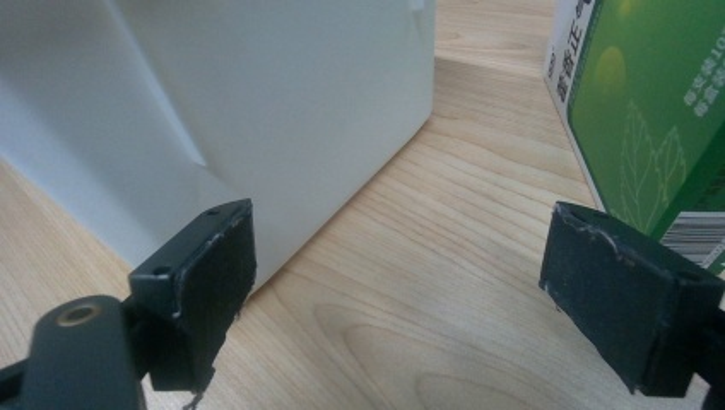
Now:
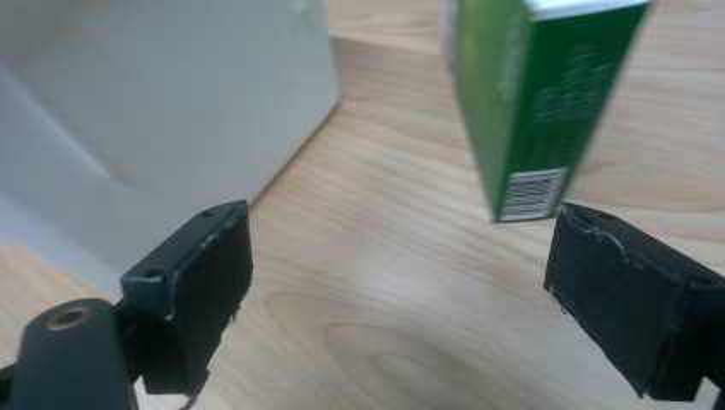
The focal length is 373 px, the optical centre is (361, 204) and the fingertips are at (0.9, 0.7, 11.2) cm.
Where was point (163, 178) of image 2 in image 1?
[251, 174]
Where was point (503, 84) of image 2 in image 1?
[696, 95]
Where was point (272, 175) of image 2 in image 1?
[356, 189]
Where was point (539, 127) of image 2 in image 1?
out of view
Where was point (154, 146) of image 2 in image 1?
[250, 135]
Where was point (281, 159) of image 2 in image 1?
[366, 173]
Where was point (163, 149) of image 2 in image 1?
[257, 140]
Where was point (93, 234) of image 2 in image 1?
[172, 228]
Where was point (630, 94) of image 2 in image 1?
out of view
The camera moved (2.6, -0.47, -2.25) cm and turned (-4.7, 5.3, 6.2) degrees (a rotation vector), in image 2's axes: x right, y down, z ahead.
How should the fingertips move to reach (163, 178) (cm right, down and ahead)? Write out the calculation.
In image 1: (251, 174)
Lens distortion: small
With the camera's turn undone = (251, 174) rotated by (4.7, -5.3, -6.2) degrees = (207, 156)
Shift in x = 207 - 163 = 44 px
Pixels from centre = 207 - 361 = -154 px
Depth = (focal length × move right - pixels from centre × move ahead) / shift = (373 × 2.6 - (-154) × (-2.25)) / 44 = (969.8 - 346.5) / 44 = 623.3 / 44 = 14.2 cm
Right of the camera = (x - centre x) × depth / focal length = (163 - 361) × 14.2 / 373 = -7.5 cm
Down from the camera = (y - centre y) × depth / focal length = (178 - 204) × 14.2 / 373 = -1.0 cm
Offset = (right, down, depth) - fingertips = (-7.5, -1.0, 14.2) - (0.9, 0.7, 11.2) = (-8.4, -1.7, 3.0) cm
Would closing now pinch that exact spot? no
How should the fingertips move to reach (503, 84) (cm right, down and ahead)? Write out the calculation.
In image 1: (696, 95)
Lens distortion: small
With the camera's turn undone = (696, 95) rotated by (4.7, -5.3, -6.2) degrees = (633, 38)
Shift in x = 633 - 503 = 130 px
Pixels from centre = 633 - 361 = 272 px
Depth = (focal length × move right - pixels from centre × move ahead) / shift = (373 × 2.6 - 272 × (-2.25)) / 130 = (969.8 - (-612)) / 130 = 1581.8 / 130 = 12.2 cm
Right of the camera = (x - centre x) × depth / focal length = (503 - 361) × 12.2 / 373 = 4.6 cm
Down from the camera = (y - centre y) × depth / focal length = (84 - 204) × 12.2 / 373 = -3.9 cm
Offset = (right, down, depth) - fingertips = (4.6, -3.9, 12.2) - (0.9, 0.7, 11.2) = (3.7, -4.6, 1.0) cm
Would closing now pinch that exact spot? no
